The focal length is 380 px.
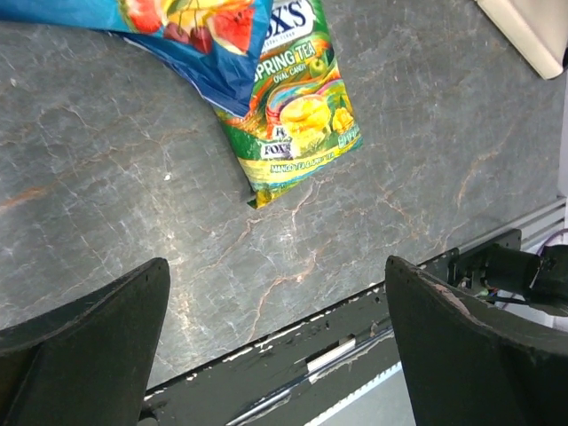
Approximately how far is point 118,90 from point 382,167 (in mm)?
274

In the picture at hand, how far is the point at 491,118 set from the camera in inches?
21.14

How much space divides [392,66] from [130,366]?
38.9 cm

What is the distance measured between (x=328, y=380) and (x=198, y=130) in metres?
0.294

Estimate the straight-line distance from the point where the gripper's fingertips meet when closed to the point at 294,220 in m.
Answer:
0.208

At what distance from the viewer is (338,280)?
15.87 inches

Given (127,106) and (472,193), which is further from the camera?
(472,193)

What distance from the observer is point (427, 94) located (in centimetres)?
44.4

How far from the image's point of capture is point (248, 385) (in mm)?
351

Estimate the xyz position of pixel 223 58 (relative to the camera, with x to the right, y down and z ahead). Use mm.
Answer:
(-40, -102, 252)

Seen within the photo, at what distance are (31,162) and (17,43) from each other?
0.068m

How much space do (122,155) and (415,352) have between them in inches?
8.78

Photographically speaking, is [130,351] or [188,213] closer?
[130,351]

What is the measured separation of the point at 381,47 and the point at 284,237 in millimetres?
217

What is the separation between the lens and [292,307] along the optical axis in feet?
1.215

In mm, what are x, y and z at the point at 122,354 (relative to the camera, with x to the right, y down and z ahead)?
(-44, 38, 103)

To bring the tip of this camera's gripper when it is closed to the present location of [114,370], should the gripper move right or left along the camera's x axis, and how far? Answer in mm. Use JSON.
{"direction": "left", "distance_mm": 40}

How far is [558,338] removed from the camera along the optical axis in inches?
2.78

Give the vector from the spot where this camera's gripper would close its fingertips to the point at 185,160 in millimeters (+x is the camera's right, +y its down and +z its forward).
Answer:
(-70, -58, 136)

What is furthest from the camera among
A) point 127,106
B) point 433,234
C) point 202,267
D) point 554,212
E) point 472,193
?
point 554,212

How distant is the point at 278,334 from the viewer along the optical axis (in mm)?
366

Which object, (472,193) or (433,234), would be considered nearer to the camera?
(433,234)

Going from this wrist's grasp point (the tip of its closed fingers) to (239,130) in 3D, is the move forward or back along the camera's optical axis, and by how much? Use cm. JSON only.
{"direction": "forward", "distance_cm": 13.7}

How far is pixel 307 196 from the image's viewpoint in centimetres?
36.1

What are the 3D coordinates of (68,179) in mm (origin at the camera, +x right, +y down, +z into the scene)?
(-137, -21, 242)

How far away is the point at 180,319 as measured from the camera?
0.303 meters

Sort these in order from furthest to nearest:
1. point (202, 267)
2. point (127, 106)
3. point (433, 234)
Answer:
point (433, 234), point (202, 267), point (127, 106)
